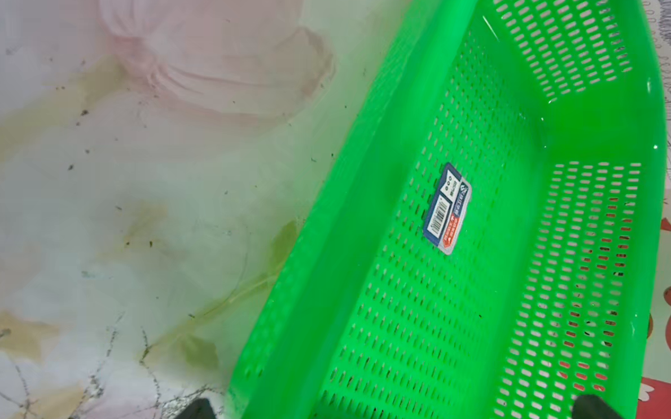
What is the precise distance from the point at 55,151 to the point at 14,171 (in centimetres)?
1.3

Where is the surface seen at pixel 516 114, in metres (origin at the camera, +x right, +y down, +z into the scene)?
(0.157, -0.078, 0.307)

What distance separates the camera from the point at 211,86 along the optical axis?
0.190 m

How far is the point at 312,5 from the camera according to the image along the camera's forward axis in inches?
8.58

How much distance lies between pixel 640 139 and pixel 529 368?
20.2 cm

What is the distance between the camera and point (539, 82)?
0.300 m

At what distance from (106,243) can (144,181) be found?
27 mm

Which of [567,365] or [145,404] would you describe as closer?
[145,404]

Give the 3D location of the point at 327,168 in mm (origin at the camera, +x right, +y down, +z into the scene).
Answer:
(-3, -22, 222)

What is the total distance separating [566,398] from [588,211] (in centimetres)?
14.3

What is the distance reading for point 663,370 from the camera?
0.268 m

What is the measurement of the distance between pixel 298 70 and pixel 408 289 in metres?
0.141

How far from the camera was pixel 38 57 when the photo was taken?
6.27 inches

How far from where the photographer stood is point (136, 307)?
0.174m

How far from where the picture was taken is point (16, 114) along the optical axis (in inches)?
6.14

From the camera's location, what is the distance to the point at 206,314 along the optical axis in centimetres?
18.7

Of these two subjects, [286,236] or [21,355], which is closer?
[21,355]

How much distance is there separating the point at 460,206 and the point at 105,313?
21.2cm

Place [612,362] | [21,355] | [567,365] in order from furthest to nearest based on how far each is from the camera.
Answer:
[567,365], [612,362], [21,355]

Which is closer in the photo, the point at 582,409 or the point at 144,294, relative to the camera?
the point at 582,409

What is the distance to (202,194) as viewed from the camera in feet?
0.614

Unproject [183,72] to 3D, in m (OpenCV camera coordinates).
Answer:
(-0.067, -0.058, 0.184)

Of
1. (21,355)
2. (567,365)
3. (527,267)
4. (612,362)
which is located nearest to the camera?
(21,355)
